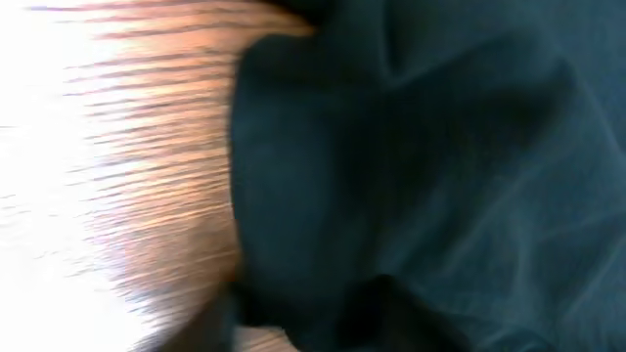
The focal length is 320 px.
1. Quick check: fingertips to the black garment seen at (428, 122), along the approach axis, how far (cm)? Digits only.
2.9
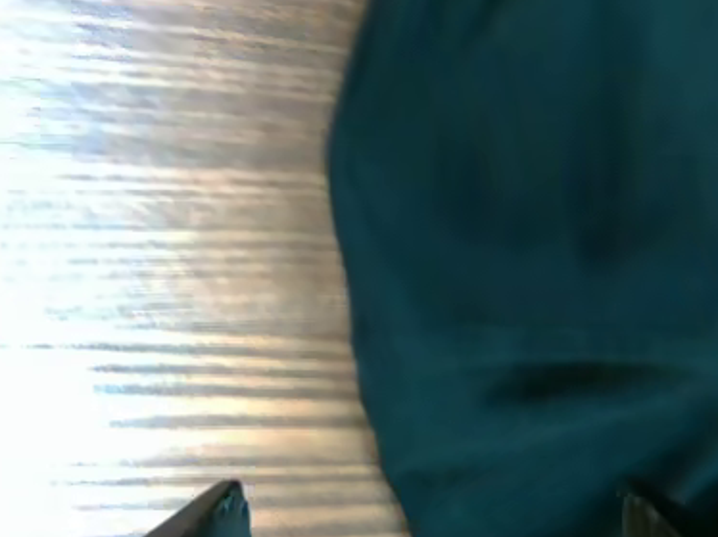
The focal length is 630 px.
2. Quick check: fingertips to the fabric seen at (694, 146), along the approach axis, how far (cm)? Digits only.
8.5
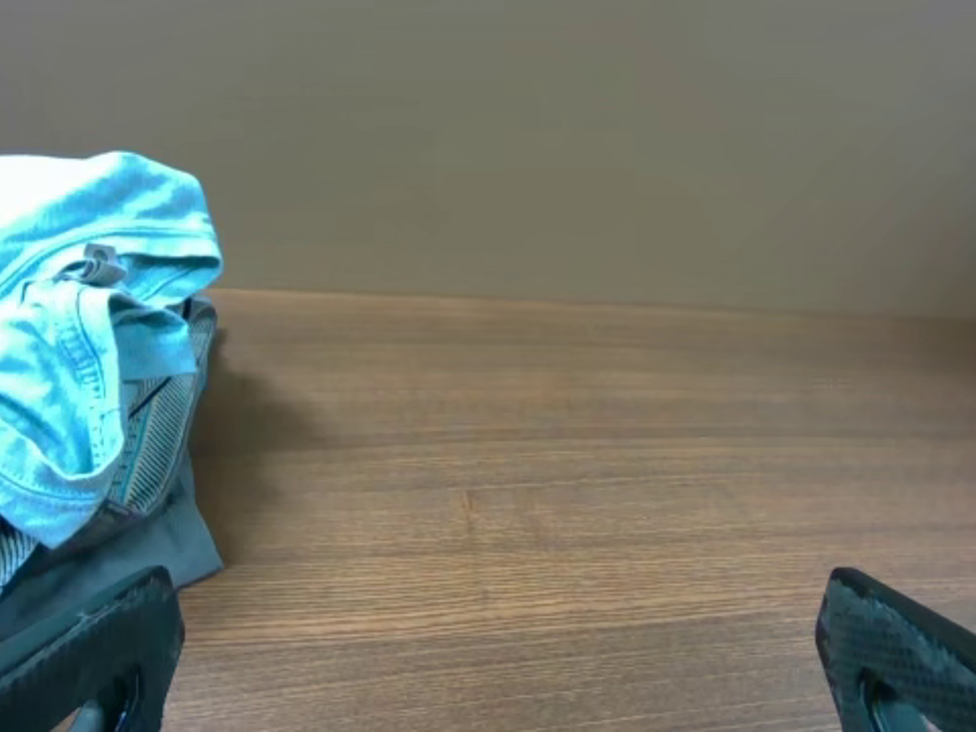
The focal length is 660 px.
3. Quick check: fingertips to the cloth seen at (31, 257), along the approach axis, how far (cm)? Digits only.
21.2
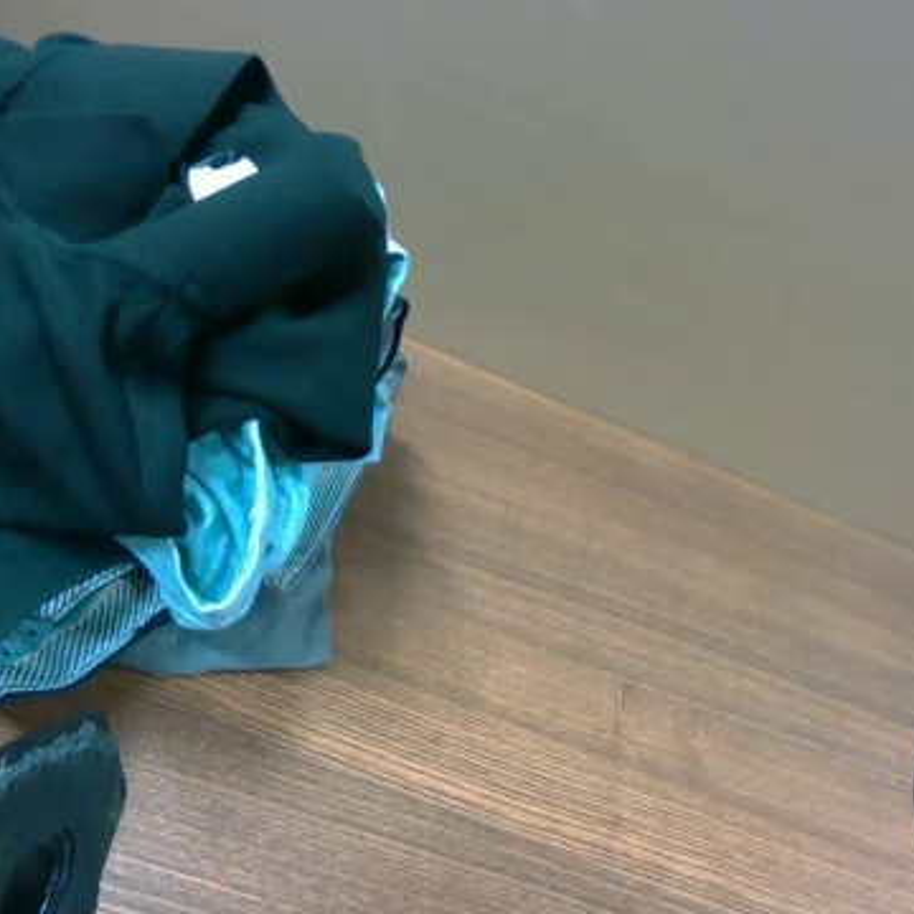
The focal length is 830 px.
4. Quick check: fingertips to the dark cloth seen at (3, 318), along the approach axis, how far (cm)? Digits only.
15.0
